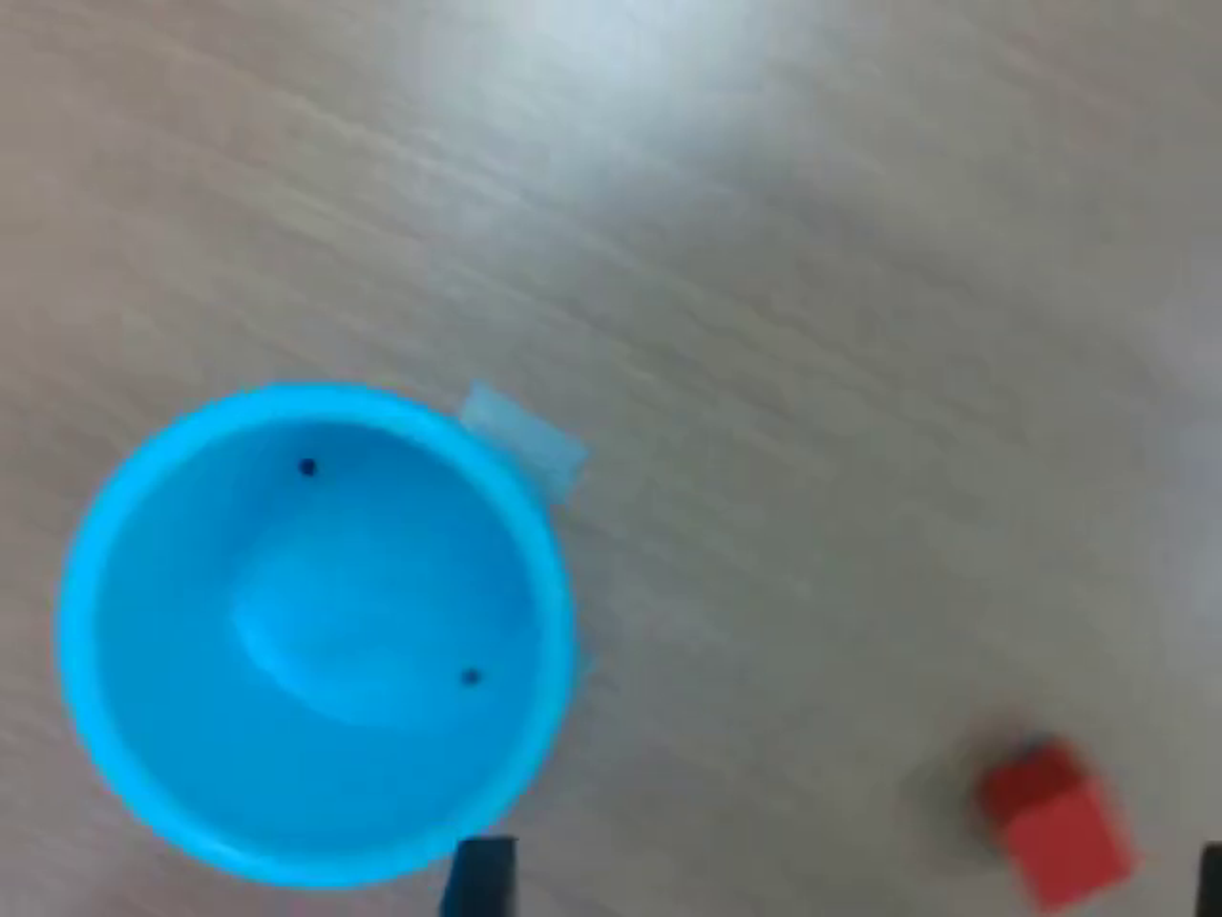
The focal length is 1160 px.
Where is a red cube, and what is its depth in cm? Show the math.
Location: (1041, 801)
Endpoints: (1006, 851), (1103, 801)
Apparent size = sqrt((1103 - 1006)^2 + (851 - 801)^2) = 109 px
Physical size: about 2.5 cm
Depth = focal length * physical size / apparent size = 1160 * 2.5 / 109 = 26.6 cm
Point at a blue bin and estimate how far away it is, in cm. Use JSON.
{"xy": [316, 612], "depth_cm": 29.7}
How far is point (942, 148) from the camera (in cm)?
28.3
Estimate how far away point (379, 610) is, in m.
0.30
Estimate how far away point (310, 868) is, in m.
0.23
